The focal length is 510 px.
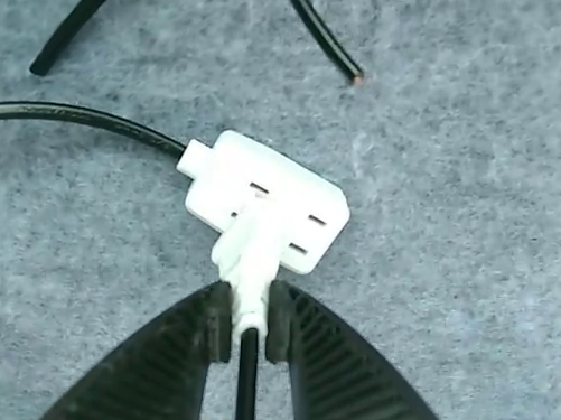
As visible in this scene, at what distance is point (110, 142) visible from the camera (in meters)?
0.196

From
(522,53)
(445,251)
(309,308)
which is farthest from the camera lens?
(445,251)

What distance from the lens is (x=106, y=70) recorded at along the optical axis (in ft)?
0.606

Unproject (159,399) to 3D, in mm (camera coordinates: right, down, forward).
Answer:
(-21, 33, 90)

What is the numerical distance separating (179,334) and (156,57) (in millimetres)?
112

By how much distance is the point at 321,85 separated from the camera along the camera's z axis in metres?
0.178

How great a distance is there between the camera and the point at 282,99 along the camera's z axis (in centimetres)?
18.2

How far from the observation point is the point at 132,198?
0.205 metres

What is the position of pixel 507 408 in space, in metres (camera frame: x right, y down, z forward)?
(0.106, 0.093, 0.239)

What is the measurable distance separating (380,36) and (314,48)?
2.2 centimetres

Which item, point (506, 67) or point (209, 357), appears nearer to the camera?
point (209, 357)

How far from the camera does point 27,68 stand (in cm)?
18.7

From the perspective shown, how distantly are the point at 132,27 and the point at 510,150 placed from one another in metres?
0.141

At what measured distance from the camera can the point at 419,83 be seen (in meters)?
0.175

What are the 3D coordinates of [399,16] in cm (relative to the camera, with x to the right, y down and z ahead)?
(3.9, -6.4, 16.6)

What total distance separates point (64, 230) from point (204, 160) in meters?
0.083

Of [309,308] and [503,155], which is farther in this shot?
[503,155]

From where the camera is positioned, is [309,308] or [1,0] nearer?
[309,308]

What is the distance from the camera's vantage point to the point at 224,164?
167 millimetres

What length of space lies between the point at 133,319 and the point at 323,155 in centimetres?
11.5

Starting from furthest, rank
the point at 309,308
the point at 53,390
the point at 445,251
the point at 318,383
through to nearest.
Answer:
the point at 53,390
the point at 445,251
the point at 309,308
the point at 318,383

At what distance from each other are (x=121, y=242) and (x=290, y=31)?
11.1 centimetres

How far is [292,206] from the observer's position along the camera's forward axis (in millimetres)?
168
